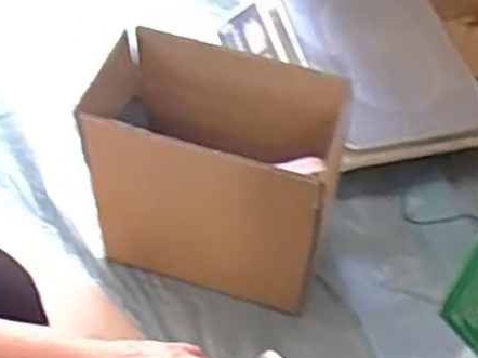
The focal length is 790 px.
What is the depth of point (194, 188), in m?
0.843
